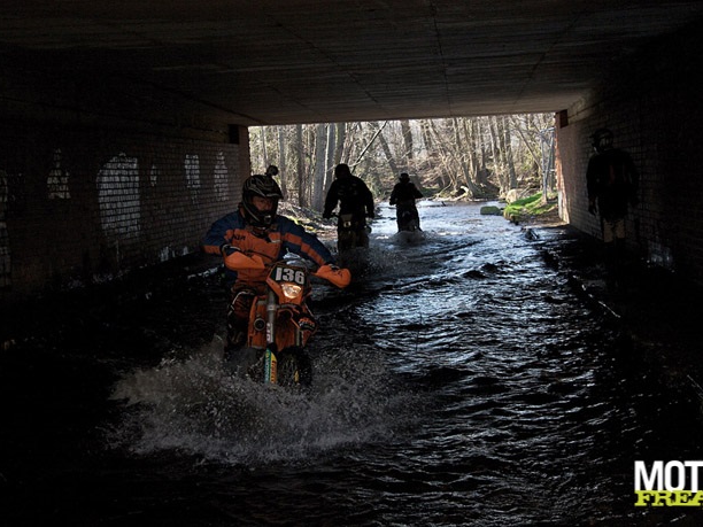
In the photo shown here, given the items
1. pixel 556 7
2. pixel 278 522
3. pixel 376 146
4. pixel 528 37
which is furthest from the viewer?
pixel 376 146

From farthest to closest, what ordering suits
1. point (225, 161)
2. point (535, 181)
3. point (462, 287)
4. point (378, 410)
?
point (535, 181) → point (225, 161) → point (462, 287) → point (378, 410)

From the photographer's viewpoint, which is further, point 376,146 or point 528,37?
point 376,146

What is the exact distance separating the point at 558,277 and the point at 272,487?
29.0 ft

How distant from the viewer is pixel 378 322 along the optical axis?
31.9ft

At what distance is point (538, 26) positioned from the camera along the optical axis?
30.9ft

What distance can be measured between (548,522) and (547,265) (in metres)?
10.6

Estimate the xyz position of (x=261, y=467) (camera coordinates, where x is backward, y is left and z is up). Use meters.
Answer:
(-4.89, 0.54, -1.23)

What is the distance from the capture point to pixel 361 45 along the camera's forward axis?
1019 cm

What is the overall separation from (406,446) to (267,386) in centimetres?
105

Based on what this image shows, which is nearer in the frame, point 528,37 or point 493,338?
point 493,338

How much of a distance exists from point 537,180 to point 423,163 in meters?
15.3

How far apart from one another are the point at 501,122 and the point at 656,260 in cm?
3577

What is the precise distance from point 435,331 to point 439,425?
3.46 metres

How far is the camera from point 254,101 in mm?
16727

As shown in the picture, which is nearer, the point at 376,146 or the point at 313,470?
the point at 313,470

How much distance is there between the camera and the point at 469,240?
19872 millimetres

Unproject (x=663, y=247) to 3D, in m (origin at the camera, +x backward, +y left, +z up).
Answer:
(-11.65, -4.51, 0.23)

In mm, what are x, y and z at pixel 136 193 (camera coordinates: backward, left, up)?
(-15225, 4022, 1309)

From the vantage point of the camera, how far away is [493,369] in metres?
7.16

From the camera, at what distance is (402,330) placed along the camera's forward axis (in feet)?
30.1

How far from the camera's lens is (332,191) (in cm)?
1467

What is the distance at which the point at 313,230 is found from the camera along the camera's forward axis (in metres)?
26.5
